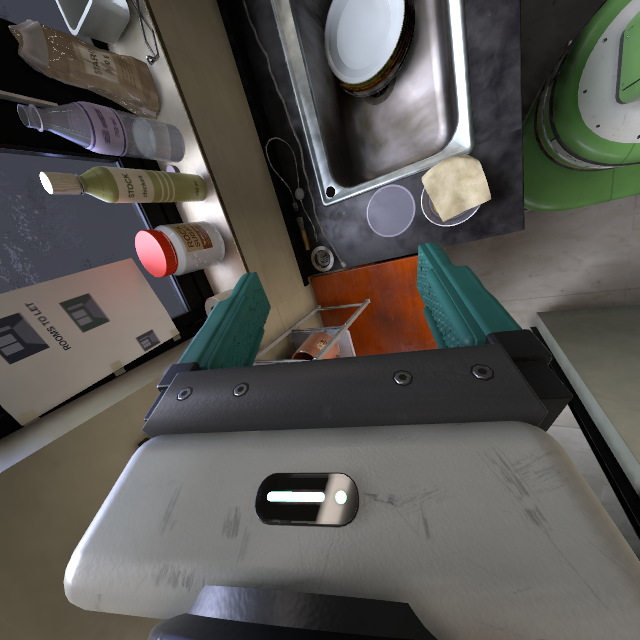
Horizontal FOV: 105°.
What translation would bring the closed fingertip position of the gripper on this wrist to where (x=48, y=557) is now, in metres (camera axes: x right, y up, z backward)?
(-0.349, -0.322, -0.153)

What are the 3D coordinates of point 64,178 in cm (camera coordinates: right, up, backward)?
(-38.1, 21.1, -36.4)

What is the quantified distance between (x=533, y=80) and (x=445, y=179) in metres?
0.93

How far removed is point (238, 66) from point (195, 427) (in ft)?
3.04

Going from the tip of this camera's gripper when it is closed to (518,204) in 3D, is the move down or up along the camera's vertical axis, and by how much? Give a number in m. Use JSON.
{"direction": "up", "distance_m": 0.230}

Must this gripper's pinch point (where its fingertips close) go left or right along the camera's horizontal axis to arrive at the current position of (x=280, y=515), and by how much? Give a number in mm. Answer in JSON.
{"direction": "left", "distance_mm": 17}

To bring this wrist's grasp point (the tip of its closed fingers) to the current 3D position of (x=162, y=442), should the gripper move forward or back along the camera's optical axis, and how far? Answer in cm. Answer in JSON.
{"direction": "back", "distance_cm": 9.1}

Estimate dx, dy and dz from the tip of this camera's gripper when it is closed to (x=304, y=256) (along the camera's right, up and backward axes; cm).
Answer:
(-6.2, 18.7, -66.5)

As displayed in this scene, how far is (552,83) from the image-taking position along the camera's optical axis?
2.186 ft

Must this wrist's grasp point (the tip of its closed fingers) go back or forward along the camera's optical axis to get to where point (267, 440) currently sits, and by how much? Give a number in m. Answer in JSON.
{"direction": "back", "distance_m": 0.097}

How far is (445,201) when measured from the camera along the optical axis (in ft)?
1.80

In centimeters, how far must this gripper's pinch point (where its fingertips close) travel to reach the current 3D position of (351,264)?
64.5

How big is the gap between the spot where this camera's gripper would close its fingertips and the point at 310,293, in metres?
0.72

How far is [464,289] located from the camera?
0.10 metres

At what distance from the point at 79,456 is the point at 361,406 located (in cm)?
47.0

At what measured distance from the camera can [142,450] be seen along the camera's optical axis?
0.193 feet

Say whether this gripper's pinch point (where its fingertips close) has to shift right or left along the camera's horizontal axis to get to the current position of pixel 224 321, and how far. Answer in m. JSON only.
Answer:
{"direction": "left", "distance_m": 0.055}

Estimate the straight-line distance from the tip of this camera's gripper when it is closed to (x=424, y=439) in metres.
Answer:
0.12

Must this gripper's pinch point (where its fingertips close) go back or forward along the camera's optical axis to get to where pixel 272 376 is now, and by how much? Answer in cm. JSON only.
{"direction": "back", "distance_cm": 8.2}

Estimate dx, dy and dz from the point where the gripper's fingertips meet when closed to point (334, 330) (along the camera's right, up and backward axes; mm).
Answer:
(28, -53, -491)
